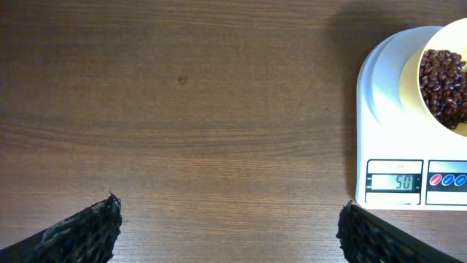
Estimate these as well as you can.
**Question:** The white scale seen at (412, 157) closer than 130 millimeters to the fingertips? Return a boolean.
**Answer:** false

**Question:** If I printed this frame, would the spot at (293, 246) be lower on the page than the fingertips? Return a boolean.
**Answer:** true

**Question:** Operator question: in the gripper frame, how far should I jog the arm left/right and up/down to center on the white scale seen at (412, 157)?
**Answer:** 217 millimeters right, 80 millimeters down

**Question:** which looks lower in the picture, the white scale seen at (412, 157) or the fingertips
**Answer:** the fingertips

